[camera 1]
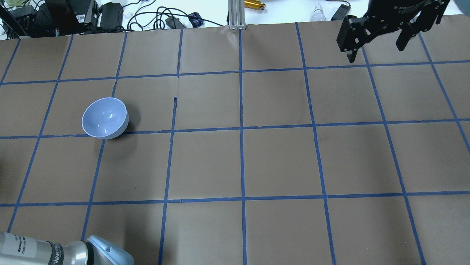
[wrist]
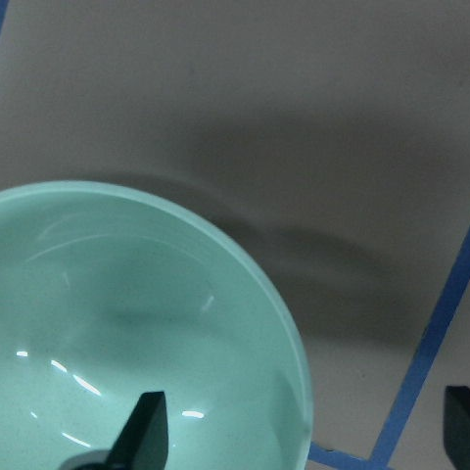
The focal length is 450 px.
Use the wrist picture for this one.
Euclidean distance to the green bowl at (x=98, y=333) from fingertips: 10 cm.
